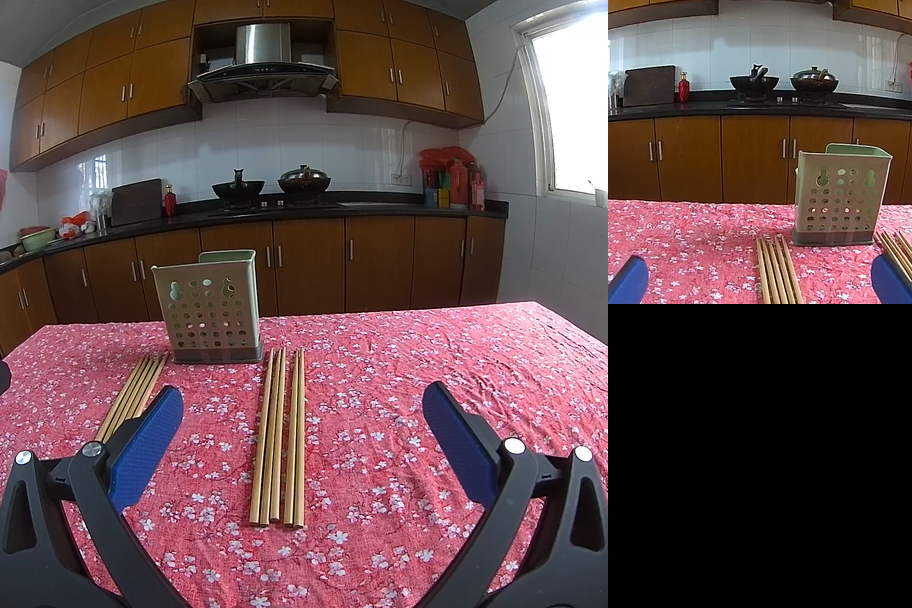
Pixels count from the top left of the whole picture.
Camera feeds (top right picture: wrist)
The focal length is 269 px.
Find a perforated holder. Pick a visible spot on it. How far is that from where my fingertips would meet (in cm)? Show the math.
Where the fingertips would meet: at (760, 254), depth ≈ 13.1 cm
Perforated holder: at (839, 196), depth ≈ 36.6 cm
Ahead = object depth - fingertip depth = 36.6 - 13.1 = 23.5 cm
Right of the fingertips ≈ 11.0 cm
Down from the fingertips ≈ -1.8 cm
Distance = √(ahead² + right² + down²) = √(23.5² + 11.0² + (-1.8)²) = 26.0 cm
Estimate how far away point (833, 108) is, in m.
1.51
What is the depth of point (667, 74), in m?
1.80
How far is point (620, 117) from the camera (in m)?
1.38
